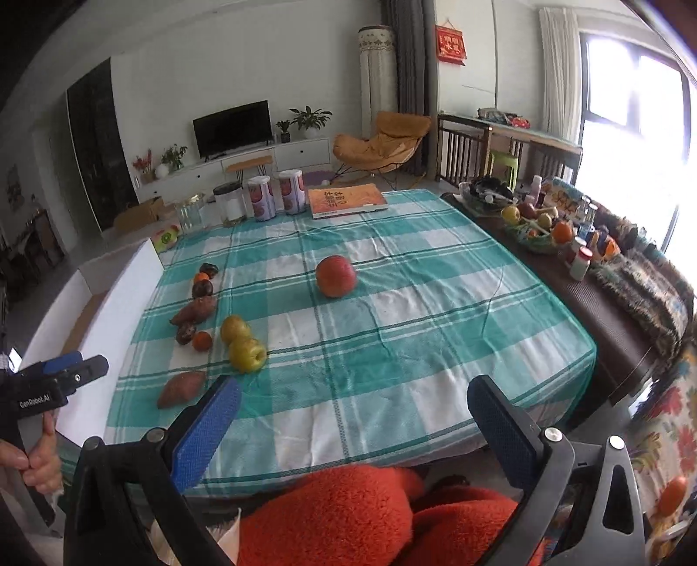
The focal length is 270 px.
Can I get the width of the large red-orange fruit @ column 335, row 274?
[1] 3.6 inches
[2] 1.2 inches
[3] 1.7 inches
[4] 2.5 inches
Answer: [4] 2.5 inches
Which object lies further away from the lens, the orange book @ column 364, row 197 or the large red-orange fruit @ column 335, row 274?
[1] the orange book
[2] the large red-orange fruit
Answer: [1] the orange book
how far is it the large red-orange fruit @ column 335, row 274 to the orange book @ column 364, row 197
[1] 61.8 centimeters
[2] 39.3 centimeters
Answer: [2] 39.3 centimeters
